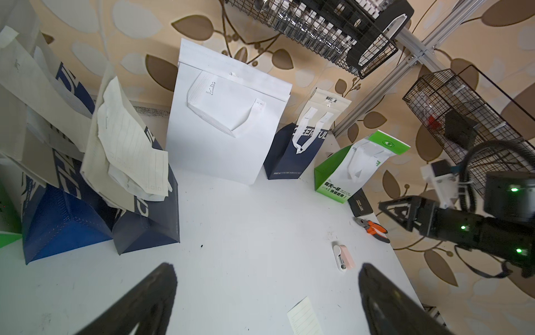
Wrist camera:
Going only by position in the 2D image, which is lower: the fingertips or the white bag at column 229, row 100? the fingertips
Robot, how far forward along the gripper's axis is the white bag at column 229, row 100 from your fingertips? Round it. 34cm
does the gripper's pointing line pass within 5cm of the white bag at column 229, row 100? no
